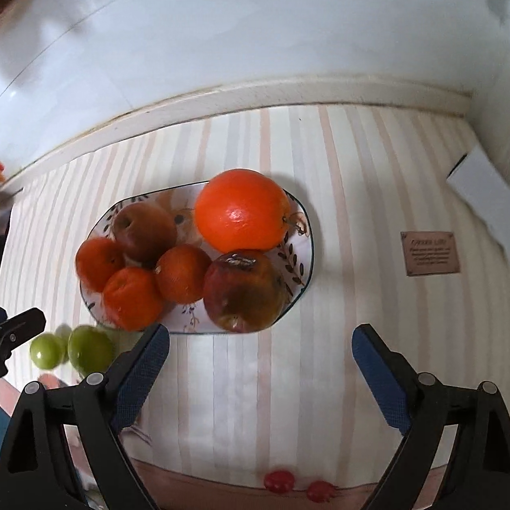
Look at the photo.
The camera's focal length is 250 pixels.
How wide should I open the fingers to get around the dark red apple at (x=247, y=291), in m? Around 0.064 m, I'd say.
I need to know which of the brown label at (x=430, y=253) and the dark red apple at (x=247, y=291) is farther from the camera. The brown label, it's more distant.
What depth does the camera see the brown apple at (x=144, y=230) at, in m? That's 0.219 m.
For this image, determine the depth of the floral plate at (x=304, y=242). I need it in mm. It's about 228 mm away.
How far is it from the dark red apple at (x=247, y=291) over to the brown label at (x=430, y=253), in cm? Somewhere around 20.3 cm.
